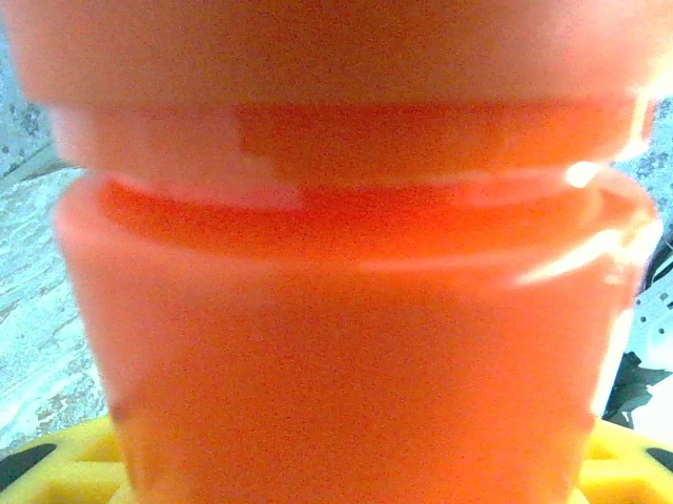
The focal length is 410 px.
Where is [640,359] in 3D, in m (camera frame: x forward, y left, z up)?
(0.410, -0.301, -0.108)

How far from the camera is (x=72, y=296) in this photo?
438mm

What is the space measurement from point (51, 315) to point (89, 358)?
2.63 inches

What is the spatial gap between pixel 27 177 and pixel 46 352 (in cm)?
28.2

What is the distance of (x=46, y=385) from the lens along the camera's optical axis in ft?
1.211

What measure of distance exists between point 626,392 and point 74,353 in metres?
0.564

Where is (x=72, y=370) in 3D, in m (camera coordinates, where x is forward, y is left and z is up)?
(0.385, 0.254, -0.111)

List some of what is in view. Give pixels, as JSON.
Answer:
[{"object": "bottle", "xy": [347, 316]}]

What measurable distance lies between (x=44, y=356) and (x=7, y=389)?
0.037 meters

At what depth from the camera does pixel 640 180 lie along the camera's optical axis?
0.656m

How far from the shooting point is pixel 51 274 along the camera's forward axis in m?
0.449

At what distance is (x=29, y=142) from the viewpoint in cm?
58.5

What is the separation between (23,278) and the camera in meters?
0.436

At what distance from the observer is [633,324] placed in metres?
0.412

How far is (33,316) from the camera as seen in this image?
1.345ft
